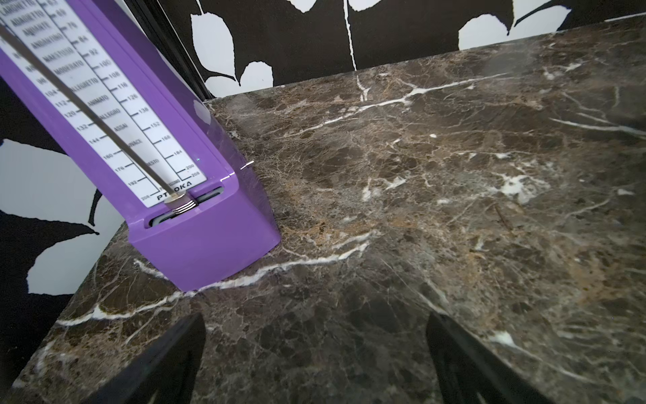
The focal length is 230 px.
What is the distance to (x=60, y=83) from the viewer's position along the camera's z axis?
0.11 m

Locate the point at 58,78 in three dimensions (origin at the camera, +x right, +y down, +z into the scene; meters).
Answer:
(-0.121, -0.052, 0.105)

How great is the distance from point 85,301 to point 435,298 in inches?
11.62

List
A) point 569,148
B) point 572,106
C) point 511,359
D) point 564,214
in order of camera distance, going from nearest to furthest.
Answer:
1. point 511,359
2. point 564,214
3. point 569,148
4. point 572,106

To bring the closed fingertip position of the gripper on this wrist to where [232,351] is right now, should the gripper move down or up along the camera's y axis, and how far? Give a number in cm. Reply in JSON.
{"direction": "down", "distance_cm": 4.9}

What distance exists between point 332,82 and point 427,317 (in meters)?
0.32

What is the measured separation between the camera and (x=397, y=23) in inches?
13.18

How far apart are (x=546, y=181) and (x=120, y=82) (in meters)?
0.29

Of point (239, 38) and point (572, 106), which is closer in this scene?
point (572, 106)

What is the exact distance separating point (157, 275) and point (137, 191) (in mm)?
96

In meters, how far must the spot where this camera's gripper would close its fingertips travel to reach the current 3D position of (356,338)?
0.06

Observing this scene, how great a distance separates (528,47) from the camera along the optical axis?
0.29 meters

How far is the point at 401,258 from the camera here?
16.7 cm

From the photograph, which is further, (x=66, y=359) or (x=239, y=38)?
(x=239, y=38)

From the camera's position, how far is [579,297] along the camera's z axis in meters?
0.13

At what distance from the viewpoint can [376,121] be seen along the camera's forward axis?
0.893 feet

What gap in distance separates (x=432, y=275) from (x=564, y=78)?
0.27m

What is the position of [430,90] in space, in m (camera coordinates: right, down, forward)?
(0.143, -0.125, 0.285)

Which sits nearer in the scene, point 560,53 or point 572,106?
point 572,106

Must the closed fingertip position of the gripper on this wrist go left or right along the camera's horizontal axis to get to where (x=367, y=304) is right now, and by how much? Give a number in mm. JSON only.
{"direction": "right", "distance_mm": 34}

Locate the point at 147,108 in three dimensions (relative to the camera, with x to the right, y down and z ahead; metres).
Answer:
(-0.095, -0.046, 0.127)

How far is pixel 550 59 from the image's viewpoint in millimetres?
269

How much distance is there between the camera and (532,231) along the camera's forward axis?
6.22 inches

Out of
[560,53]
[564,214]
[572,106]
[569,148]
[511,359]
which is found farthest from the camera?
[560,53]

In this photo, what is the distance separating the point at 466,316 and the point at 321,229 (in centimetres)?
11.4

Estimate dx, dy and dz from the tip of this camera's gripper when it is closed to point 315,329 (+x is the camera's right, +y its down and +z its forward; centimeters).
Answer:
(-0.1, 3.3, 5.6)

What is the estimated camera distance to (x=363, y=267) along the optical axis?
6.68 inches
